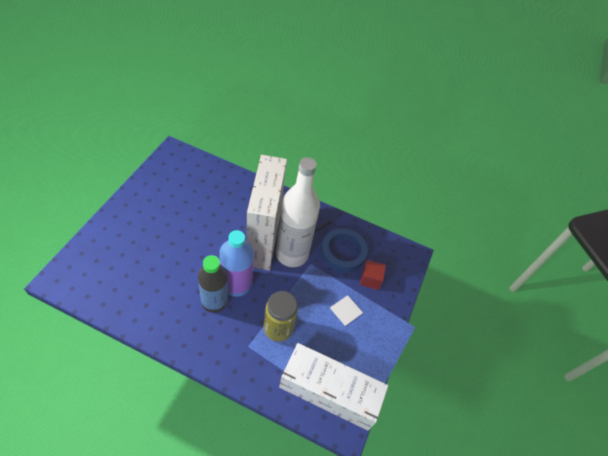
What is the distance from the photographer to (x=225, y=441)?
1.513m

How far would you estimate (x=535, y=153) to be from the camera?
2.462m

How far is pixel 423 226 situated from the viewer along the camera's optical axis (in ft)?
6.895

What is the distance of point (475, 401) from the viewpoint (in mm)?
1679

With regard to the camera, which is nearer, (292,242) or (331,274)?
(292,242)

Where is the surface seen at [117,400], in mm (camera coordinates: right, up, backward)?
(-603, -556, -1548)

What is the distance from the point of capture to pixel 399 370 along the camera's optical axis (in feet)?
5.620

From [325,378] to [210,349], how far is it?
0.239m

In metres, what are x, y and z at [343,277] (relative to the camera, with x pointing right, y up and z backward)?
(0.088, -0.111, -1.082)

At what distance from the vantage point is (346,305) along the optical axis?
3.404 feet

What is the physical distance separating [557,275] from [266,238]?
1579mm

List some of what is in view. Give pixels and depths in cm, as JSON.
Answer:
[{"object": "bottle", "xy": [213, 285], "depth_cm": 90.5}, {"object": "tile", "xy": [346, 310], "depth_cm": 103.1}, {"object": "block", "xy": [372, 274], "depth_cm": 104.4}]

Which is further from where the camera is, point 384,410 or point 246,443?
point 384,410

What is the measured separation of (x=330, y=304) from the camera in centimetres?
103.8

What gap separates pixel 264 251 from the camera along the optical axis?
1007mm

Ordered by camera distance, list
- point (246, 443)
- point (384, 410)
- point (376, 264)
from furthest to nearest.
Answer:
point (384, 410), point (246, 443), point (376, 264)

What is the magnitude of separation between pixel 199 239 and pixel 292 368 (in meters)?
0.384

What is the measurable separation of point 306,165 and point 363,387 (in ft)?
1.368
